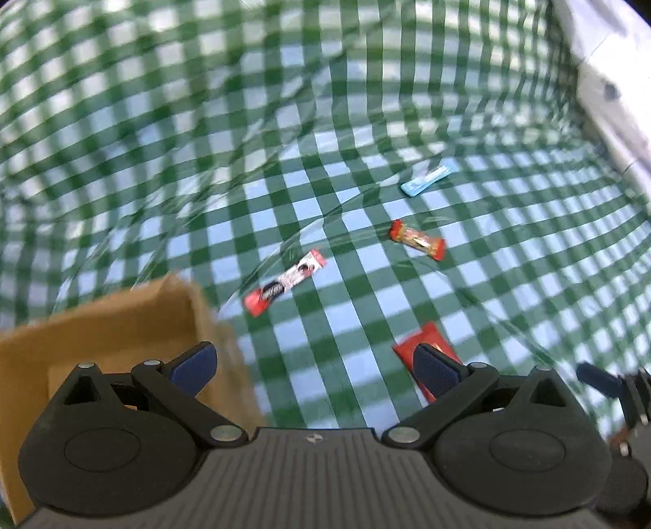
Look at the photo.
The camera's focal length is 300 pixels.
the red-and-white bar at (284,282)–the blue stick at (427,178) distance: 0.253 m.
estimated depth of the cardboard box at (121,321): 0.223 m.
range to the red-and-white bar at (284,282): 0.341 m.
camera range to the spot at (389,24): 0.334 m.
